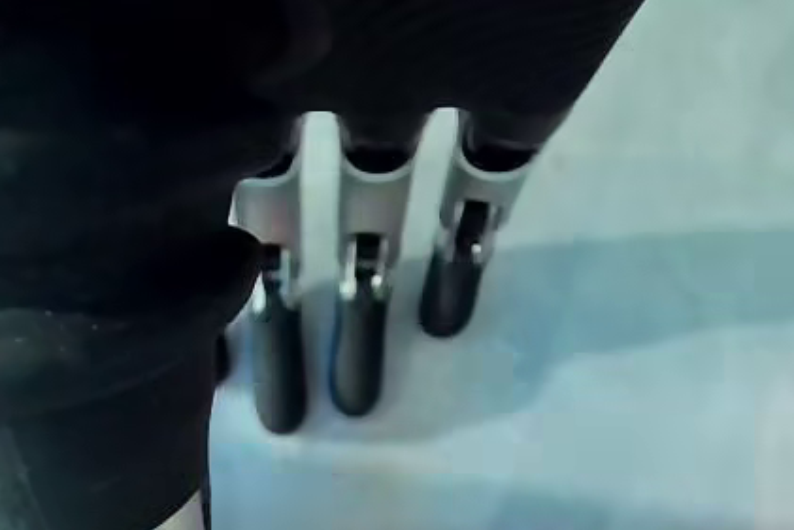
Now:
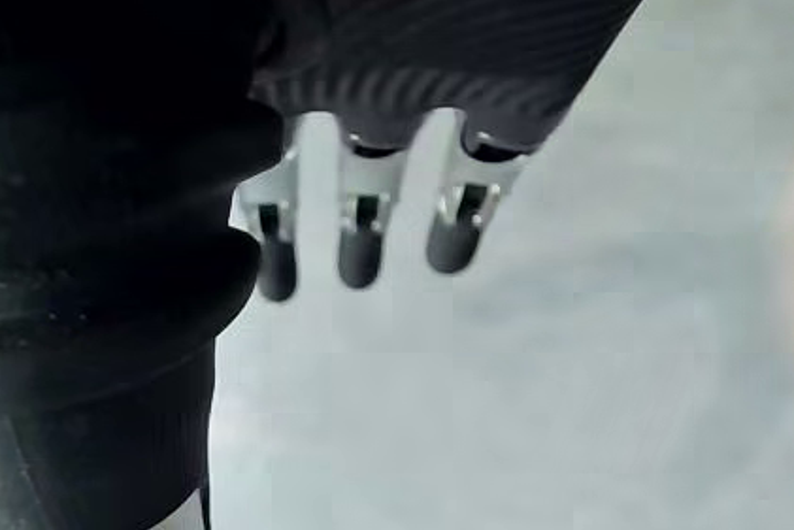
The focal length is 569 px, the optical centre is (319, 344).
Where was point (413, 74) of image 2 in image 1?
on the gripper
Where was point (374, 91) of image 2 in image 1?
on the gripper
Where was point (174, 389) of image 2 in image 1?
on the gripper
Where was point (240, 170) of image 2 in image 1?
on the gripper
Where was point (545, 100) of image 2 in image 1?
on the gripper
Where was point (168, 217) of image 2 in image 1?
on the gripper
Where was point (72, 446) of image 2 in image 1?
on the gripper
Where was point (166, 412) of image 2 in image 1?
on the gripper
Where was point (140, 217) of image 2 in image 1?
on the gripper
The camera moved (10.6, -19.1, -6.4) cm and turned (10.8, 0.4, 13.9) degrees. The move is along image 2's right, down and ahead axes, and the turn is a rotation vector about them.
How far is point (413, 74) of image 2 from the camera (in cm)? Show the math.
In image 1: it moves with the camera, so can't triangulate
Depth by eye ≈ 8.1 cm
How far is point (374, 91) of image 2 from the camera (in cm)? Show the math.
In image 1: it moves with the camera, so can't triangulate
Depth by eye ≈ 8.4 cm
